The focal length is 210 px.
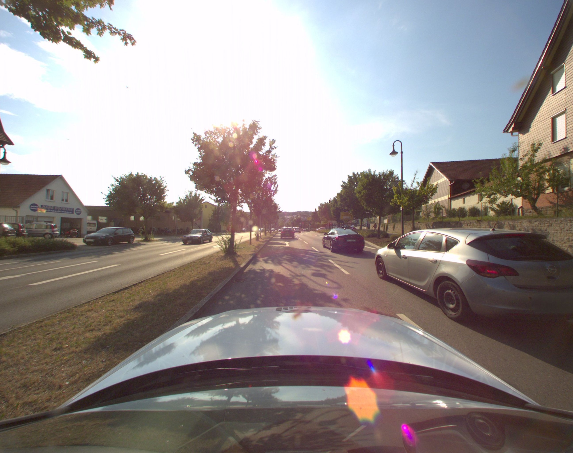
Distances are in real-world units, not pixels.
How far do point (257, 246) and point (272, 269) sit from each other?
766 centimetres

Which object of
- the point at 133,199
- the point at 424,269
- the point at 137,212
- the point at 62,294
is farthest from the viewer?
the point at 137,212

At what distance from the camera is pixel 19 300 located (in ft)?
15.1

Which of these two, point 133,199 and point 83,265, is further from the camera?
point 133,199

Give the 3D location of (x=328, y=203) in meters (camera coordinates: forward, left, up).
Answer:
(51.48, -9.09, 5.07)

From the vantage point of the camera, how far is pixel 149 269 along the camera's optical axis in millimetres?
7774

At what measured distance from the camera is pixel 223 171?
7899mm

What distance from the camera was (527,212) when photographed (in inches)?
603

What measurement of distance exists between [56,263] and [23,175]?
97.1 ft

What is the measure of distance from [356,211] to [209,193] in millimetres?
26432

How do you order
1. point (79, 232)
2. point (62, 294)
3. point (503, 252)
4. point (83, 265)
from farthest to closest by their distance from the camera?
point (79, 232)
point (83, 265)
point (62, 294)
point (503, 252)

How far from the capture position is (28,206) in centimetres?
2371

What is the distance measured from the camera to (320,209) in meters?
52.3

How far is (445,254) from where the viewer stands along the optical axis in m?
3.67

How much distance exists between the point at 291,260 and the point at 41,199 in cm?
3313

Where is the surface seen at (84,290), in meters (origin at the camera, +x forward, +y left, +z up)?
(5.35, 5.13, -1.59)

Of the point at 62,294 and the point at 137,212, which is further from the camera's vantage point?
the point at 137,212

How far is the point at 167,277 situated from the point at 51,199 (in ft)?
109

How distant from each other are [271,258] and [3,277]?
29.2 feet

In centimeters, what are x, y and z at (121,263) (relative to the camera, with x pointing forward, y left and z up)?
(926, 730, -165)

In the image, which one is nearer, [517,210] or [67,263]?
[67,263]

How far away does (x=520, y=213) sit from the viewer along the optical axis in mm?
16017

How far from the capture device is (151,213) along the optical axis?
23738 millimetres
